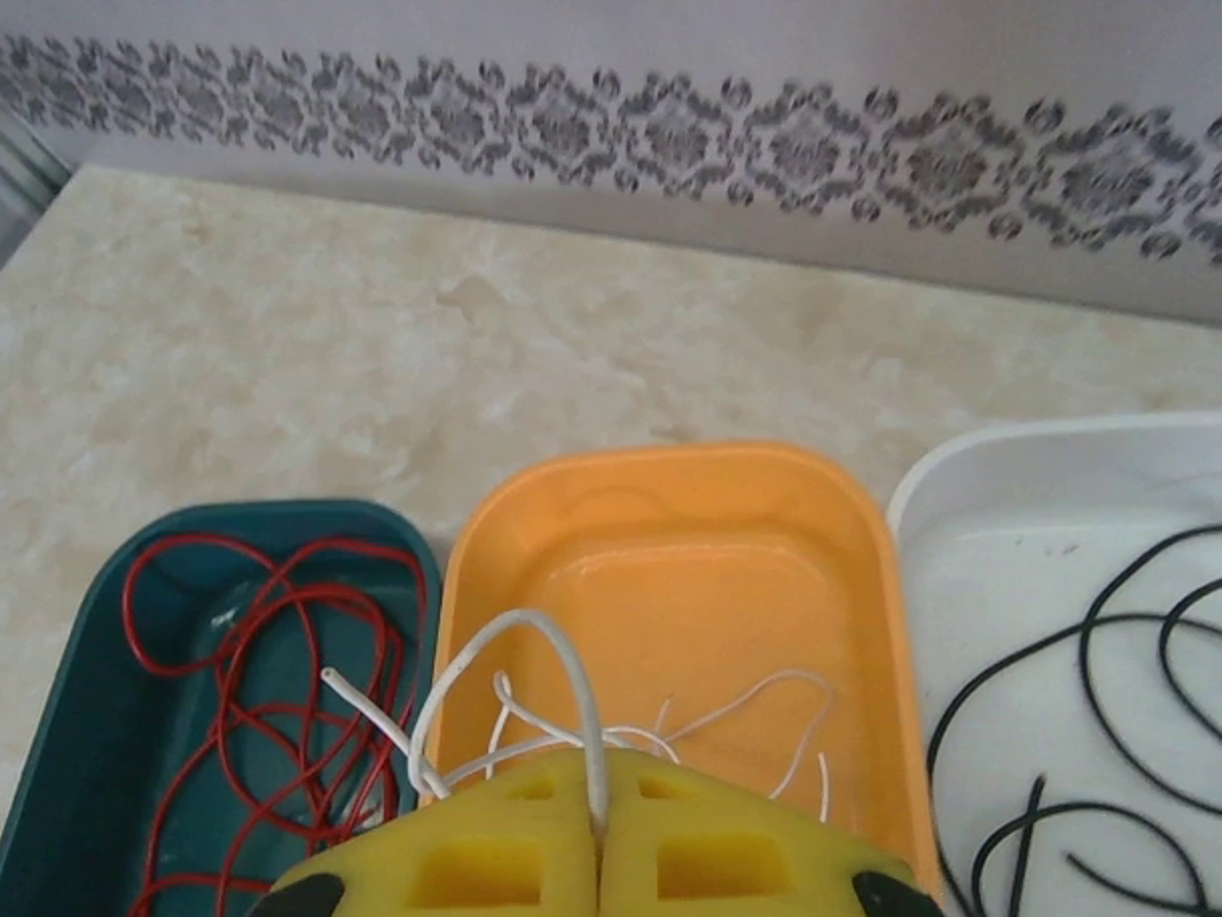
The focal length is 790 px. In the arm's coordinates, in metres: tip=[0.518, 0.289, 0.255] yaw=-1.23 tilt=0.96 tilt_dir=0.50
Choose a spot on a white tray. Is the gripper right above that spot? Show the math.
White tray: at (987, 523)
Where the gripper would land: (726, 871)
Offset right in the picture ≈ 0.118 m
Offset up in the picture ≈ 0.126 m
Picture right, in the arm's axes = (cos(yaw), sin(yaw)) = (cos(-1.23), sin(-1.23)) = (0.334, -0.942)
Picture up, in the arm's axes = (-sin(yaw), cos(yaw)) = (0.942, 0.334)
Move = offset right × picture right + offset up × picture up = 0.118 × (0.334, -0.942) + 0.126 × (0.942, 0.334) = (0.158, -0.069) m
New position = tip + move = (0.518, 0.289) + (0.158, -0.069) = (0.676, 0.220) m
Length of the move = √(0.158² + (-0.069)²) = 0.172 m
Lined up (within 0.02 m)? 0.172 ≥ 0.02, so no
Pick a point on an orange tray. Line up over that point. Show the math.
Orange tray: at (746, 505)
Where the gripper would land: (726, 871)
Offset right in the picture ≈ 0.021 m
Offset up in the picture ≈ 0.135 m
Picture right, in the arm's axes = (cos(yaw), sin(yaw)) = (cos(-1.23), sin(-1.23)) = (0.334, -0.942)
Picture up, in the arm's axes = (-sin(yaw), cos(yaw)) = (0.942, 0.334)
Move = offset right × picture right + offset up × picture up = 0.021 × (0.334, -0.942) + 0.135 × (0.942, 0.334) = (0.134, 0.025) m
New position = tip + move = (0.518, 0.289) + (0.134, 0.025) = (0.652, 0.314) m
Length of the move = √(0.134² + 0.025²) = 0.136 m
Lined up to begin with (within 0.02 m)? 0.136 ≥ 0.02, so no
